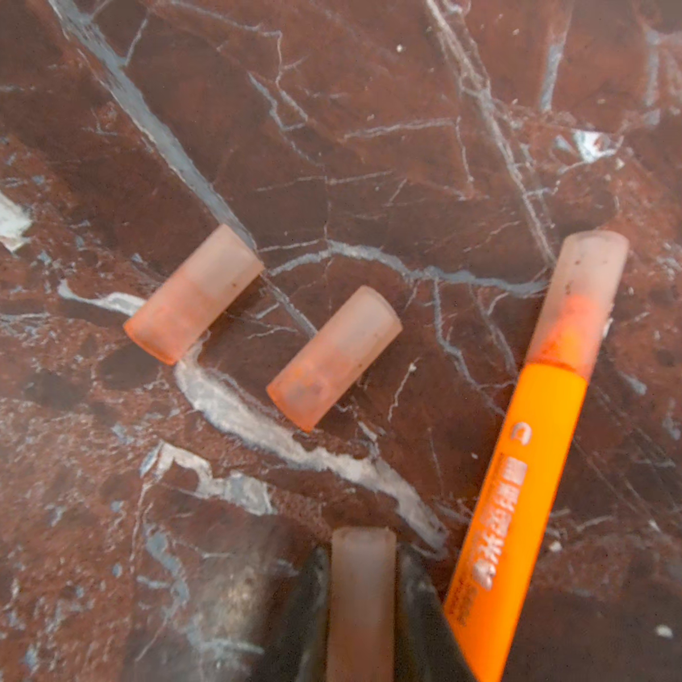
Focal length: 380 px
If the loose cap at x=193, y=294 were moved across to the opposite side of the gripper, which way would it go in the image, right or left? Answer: right
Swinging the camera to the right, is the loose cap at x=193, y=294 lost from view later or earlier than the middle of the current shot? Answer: earlier
